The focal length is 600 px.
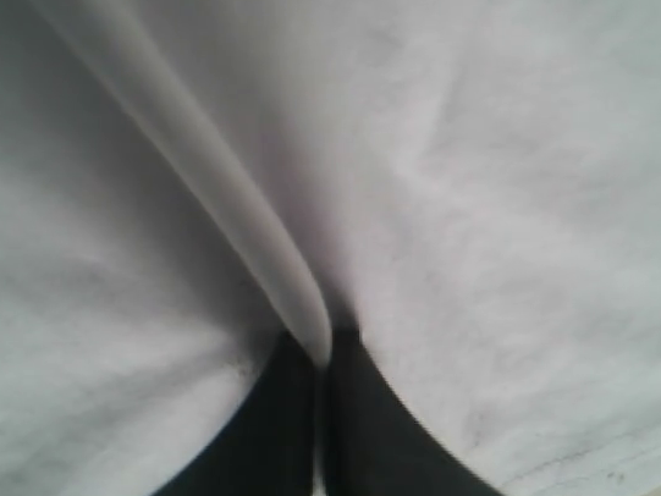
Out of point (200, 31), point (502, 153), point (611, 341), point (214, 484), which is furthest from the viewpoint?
point (611, 341)

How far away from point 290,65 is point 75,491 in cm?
9.1

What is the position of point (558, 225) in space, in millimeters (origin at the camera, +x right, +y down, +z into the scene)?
(46, -5, 123)

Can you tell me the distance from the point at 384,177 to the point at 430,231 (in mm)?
16

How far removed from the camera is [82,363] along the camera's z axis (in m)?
0.112

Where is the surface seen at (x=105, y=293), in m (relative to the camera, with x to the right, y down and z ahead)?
(-0.040, 0.008, 0.108)

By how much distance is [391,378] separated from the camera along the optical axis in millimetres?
129

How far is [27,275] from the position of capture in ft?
0.337

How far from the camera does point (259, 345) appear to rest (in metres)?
0.118

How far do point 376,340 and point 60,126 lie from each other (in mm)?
72

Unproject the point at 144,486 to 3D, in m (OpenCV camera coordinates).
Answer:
(-0.036, 0.047, 0.121)

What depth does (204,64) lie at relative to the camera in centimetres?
9.5

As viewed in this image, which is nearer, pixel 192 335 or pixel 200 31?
pixel 200 31

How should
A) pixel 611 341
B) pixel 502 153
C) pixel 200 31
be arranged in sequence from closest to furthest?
pixel 200 31, pixel 502 153, pixel 611 341

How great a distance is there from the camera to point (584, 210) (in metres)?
0.122

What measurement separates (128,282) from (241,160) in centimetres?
3.0

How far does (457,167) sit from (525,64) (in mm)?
22

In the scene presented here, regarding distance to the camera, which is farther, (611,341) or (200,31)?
(611,341)

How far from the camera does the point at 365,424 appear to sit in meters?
0.084

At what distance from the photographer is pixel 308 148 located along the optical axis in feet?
0.343

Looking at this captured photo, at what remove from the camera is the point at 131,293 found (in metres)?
0.109

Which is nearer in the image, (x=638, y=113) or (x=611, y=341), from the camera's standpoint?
(x=638, y=113)

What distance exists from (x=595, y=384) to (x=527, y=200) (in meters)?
0.053
